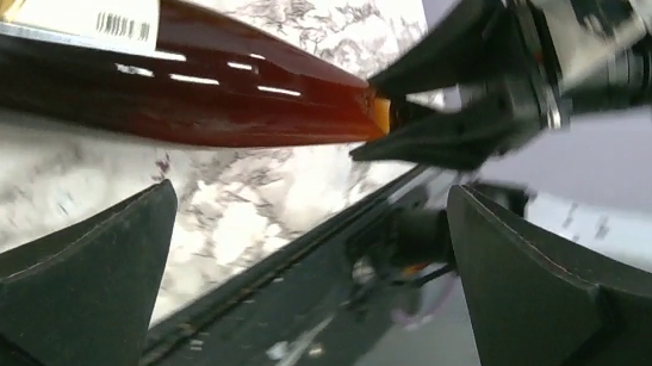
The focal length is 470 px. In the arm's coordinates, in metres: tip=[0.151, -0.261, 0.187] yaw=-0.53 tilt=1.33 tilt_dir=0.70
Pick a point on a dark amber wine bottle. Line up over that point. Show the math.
Dark amber wine bottle: pixel (159, 68)
Where the gripper would land: (53, 227)
Gap right in the image ≈ -0.010 m, ignoring height (the point only appears right of the landing spot because of the viewpoint)
Gap up in the image ≈ 0.061 m
Image right, in the arm's axes = (cos(yaw), sin(yaw)) = (cos(-0.53), sin(-0.53)) = (0.863, -0.506)
Image up, in the arm's axes = (-sin(yaw), cos(yaw)) = (0.506, 0.863)
Move = gap right · image right + gap up · image up = -0.010 · (0.863, -0.506) + 0.061 · (0.506, 0.863) = (0.022, 0.058) m
New position = tip + move = (0.151, -0.261) + (0.022, 0.058) = (0.173, -0.203) m
Length of the move = √(0.022² + 0.058²) = 0.062 m
Lined up to begin with (within 0.02 m)? 0.062 ≥ 0.02, so no
